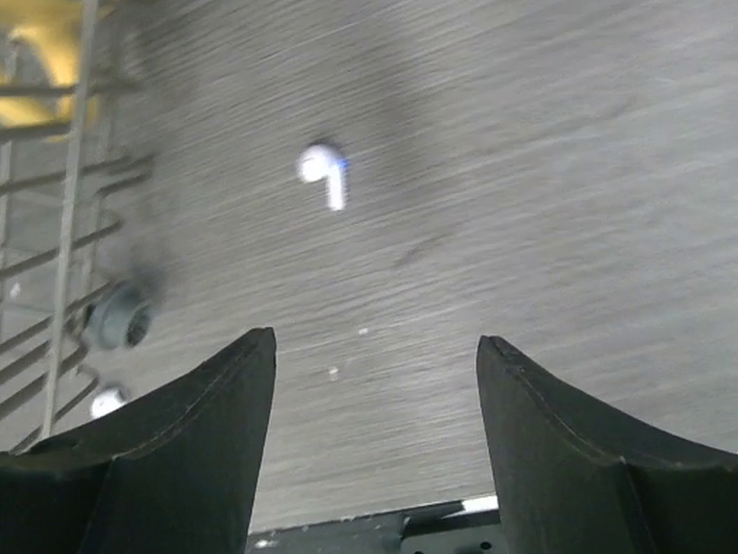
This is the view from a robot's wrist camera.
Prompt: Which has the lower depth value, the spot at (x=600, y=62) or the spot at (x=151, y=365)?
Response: the spot at (x=600, y=62)

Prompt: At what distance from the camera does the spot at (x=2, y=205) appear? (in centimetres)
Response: 29.3 cm

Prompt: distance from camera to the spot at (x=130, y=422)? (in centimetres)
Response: 8.3 cm

